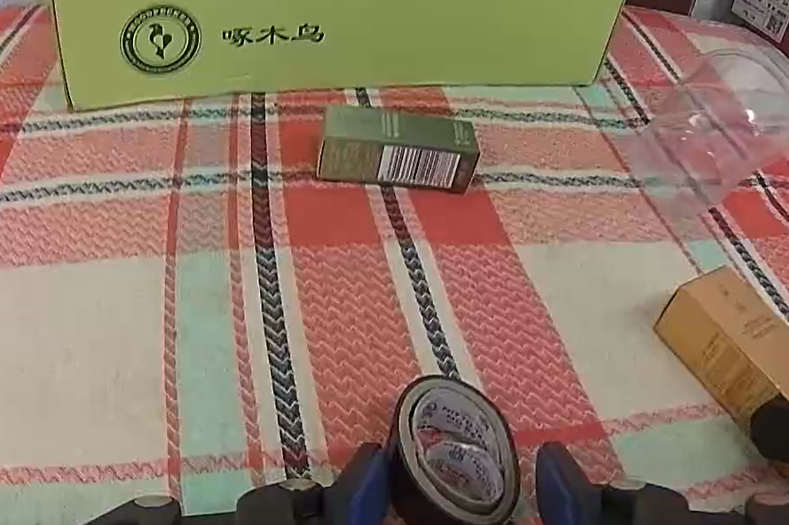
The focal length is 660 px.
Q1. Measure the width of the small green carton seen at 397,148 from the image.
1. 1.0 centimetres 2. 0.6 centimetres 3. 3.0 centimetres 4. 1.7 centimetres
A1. 3.

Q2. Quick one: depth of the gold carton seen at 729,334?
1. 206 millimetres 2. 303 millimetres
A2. 1.

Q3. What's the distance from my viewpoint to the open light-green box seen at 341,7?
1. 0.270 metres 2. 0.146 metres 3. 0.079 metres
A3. 1.

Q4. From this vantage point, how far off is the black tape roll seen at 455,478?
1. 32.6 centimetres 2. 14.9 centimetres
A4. 2.

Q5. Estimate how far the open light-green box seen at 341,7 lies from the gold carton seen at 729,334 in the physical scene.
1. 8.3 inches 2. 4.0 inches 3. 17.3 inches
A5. 1.

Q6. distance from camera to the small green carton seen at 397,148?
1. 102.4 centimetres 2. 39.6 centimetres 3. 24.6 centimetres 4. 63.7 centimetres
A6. 3.

